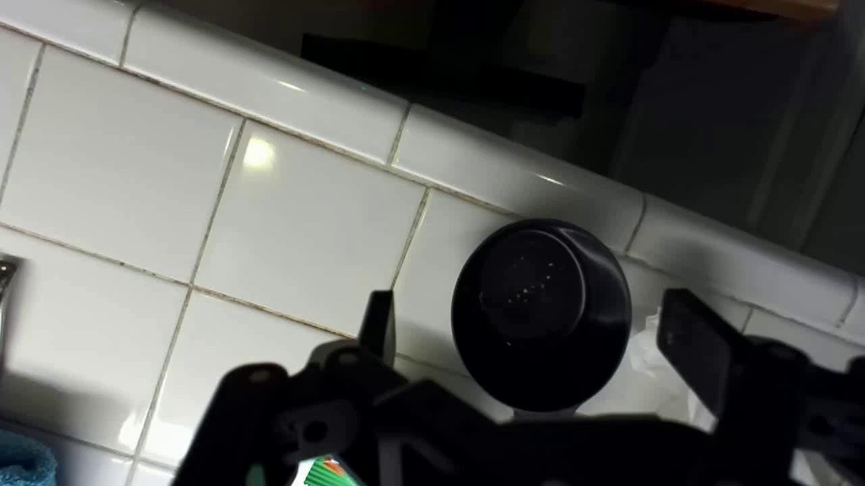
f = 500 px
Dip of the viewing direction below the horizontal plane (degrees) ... 83°
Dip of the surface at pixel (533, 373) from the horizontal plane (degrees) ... 66°
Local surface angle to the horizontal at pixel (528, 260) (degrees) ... 8°
